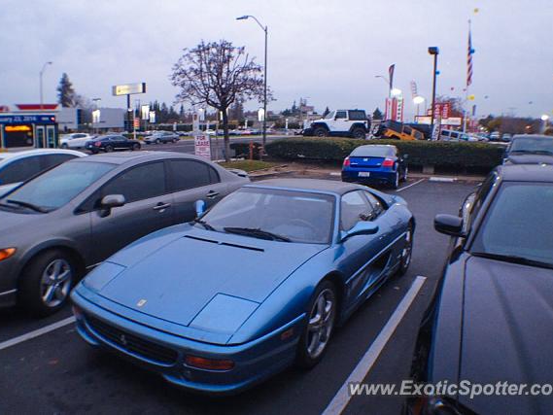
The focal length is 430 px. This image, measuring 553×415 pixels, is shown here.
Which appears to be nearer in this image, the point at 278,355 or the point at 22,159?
the point at 278,355

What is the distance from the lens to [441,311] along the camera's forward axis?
2.37 metres

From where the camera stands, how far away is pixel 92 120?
74365mm

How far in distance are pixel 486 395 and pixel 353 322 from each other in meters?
2.46

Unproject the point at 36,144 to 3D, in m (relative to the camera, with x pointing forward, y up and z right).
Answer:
(15.02, 2.23, -8.46)

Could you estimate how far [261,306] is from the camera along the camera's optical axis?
8.99ft

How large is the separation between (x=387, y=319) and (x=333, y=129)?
23.0 meters

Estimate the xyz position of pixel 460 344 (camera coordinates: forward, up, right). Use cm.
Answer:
(205, -65, 88)

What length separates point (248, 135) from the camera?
2776 inches

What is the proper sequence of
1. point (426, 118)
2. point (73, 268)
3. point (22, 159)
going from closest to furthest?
1. point (73, 268)
2. point (22, 159)
3. point (426, 118)

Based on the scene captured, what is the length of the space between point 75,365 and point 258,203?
208 cm

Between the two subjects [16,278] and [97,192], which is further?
[97,192]

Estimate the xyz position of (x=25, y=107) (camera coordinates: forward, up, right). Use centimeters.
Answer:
(1904, 447, -1120)

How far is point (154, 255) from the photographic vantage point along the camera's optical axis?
3451mm

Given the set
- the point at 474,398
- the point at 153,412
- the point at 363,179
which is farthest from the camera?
the point at 363,179

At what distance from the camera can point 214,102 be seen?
21.6 meters

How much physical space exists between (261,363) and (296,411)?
430mm

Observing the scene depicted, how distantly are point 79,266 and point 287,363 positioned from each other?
8.76ft

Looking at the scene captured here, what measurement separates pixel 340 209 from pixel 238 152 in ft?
70.2

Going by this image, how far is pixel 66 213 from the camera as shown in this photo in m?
4.42

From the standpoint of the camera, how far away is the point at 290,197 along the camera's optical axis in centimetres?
419

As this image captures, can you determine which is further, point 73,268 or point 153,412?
point 73,268

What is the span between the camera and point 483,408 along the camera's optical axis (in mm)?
1687
